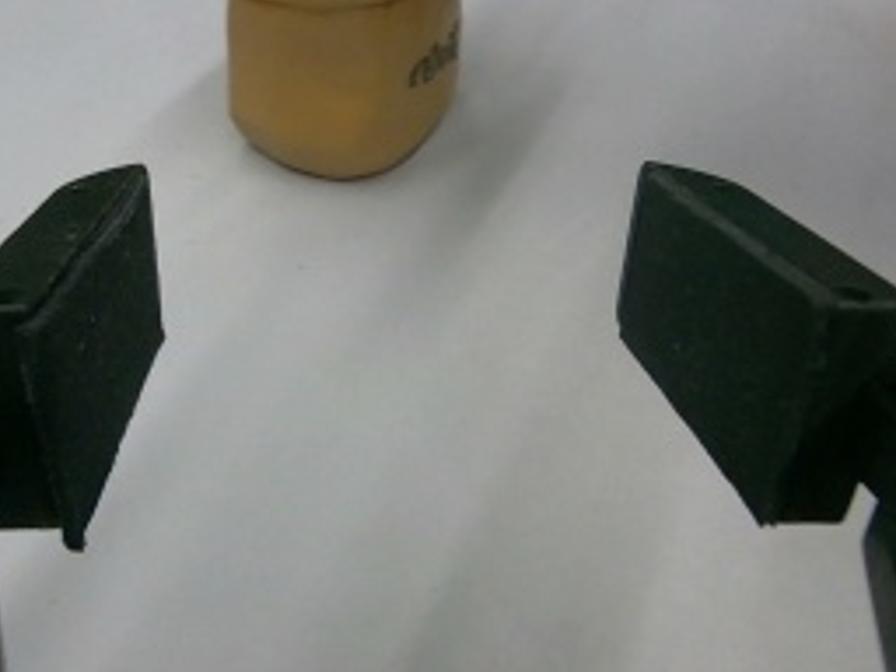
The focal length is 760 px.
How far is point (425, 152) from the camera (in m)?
0.26
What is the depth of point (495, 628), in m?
0.15
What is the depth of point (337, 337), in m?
0.21
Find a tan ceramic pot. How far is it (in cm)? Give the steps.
Position in the image: (341, 29)
Endpoints: (229, 15), (456, 15)
Size in pixels = 456 - 229 = 227 px
Physical size ~ 7.0 cm
Depth = focal length * physical size / size in pixels = 760 * 7.0 / 227 = 23.4 cm
